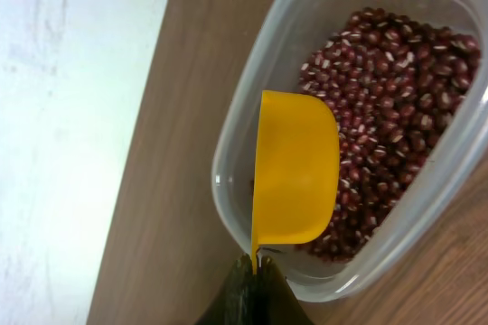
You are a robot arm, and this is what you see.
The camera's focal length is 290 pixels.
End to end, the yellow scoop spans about 55mm.
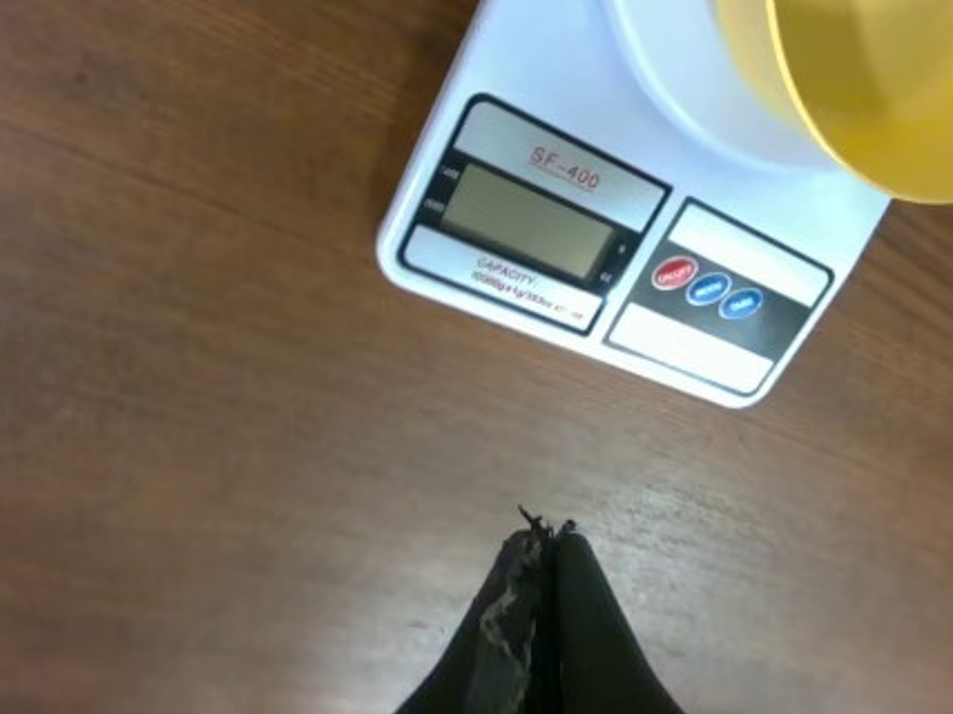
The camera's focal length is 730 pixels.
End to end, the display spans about 50mm.
